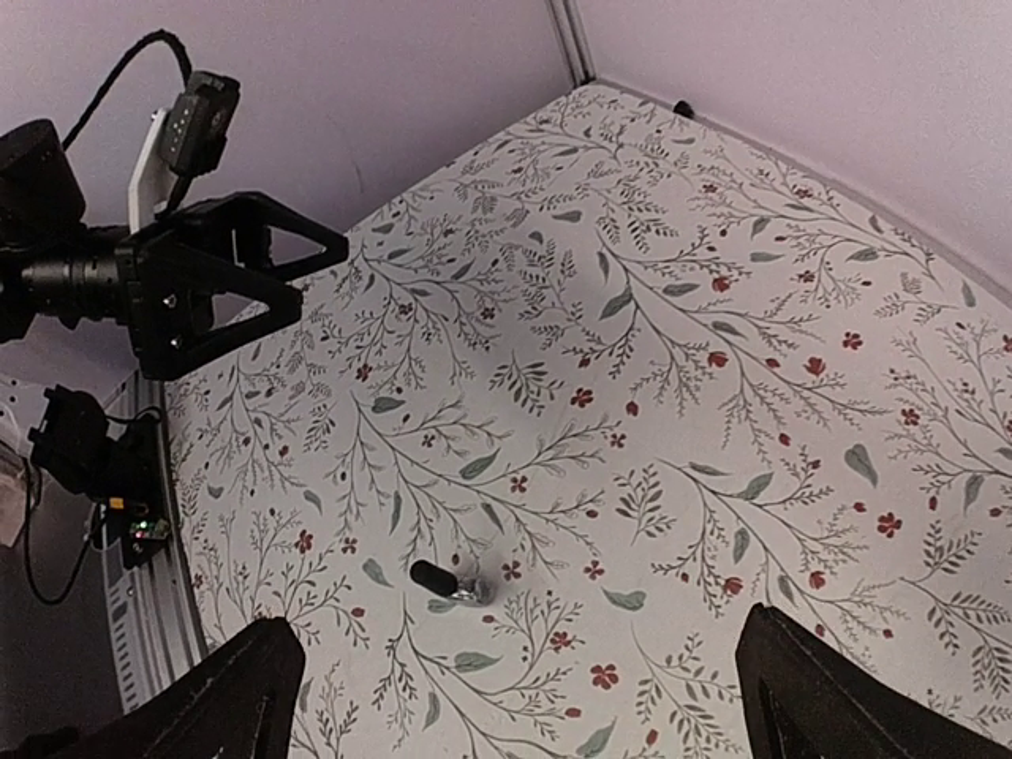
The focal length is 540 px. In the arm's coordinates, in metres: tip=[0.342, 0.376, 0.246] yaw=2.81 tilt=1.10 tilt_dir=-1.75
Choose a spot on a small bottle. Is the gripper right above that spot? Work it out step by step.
Small bottle: pixel (434, 584)
Going straight down, the gripper lands at: (633, 693)
Error right in the image ~ -0.101 m
Error up in the image ~ 0.066 m
Image right, in the arm's axes = (cos(yaw), sin(yaw)) = (cos(2.81), sin(2.81)) = (-0.946, 0.326)
Image up, in the arm's axes = (-sin(yaw), cos(yaw)) = (-0.326, -0.946)
Move = error right * image right + error up * image up = -0.101 * (-0.946, 0.326) + 0.066 * (-0.326, -0.946) = (0.074, -0.095) m
Target = tip + move = (0.342, 0.376) + (0.074, -0.095) = (0.416, 0.281) m
Distance to move = sqrt(0.074**2 + (-0.095)**2) = 0.120 m
Lined up (within 0.02 m)? 0.120 >= 0.02, so no
